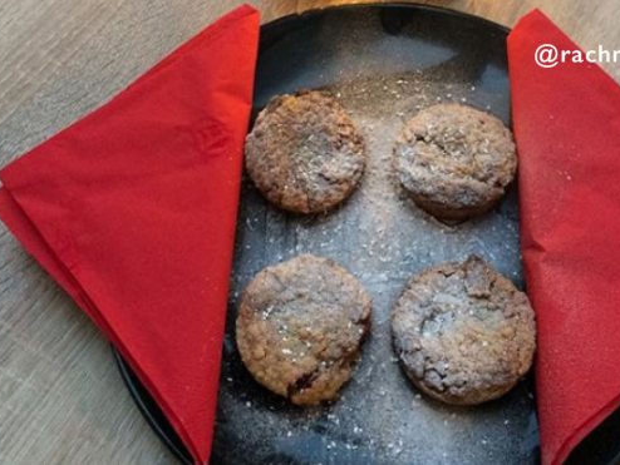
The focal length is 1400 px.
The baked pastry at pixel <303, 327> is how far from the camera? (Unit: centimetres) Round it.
I'd estimate 66 cm.
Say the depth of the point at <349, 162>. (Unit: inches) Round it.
Approximately 27 in.
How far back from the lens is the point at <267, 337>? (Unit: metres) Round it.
Around 0.66 m.
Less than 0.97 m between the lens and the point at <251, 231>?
Yes
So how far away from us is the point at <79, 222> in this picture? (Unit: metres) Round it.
It's about 0.67 m away.
